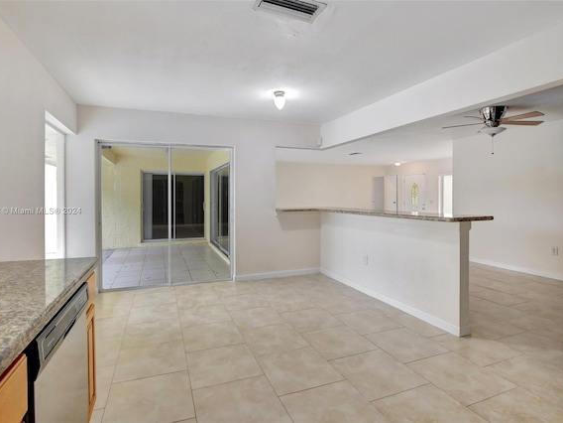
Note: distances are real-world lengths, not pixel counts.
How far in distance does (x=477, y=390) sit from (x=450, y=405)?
11.6 inches

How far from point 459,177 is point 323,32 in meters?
5.25

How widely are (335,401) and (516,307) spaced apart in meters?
2.91

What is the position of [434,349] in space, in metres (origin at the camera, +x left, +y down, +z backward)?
(-1.26, 1.13, -2.66)

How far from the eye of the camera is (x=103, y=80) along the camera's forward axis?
3.13 metres

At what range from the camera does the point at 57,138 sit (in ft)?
12.4

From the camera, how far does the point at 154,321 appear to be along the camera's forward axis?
10.4 feet

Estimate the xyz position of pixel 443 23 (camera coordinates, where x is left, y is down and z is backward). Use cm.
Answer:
(-110, -127, -219)

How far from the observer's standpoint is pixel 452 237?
299 centimetres

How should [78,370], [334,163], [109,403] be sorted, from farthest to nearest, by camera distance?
[334,163] → [109,403] → [78,370]

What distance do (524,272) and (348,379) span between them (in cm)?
472

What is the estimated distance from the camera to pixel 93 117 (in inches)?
156

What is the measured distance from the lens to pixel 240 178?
4670 mm

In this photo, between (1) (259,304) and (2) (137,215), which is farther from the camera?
(2) (137,215)

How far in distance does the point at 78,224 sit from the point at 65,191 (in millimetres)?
444

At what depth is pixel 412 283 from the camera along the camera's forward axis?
3.44 meters

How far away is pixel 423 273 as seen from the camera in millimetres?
3314

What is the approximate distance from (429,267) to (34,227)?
3585mm

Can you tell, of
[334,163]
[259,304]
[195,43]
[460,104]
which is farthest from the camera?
[334,163]

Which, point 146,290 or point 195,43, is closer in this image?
point 195,43

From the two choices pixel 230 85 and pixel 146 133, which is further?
pixel 146 133

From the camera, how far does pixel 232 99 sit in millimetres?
3772

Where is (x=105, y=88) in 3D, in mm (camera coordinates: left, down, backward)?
(1893, -1315, -3351)
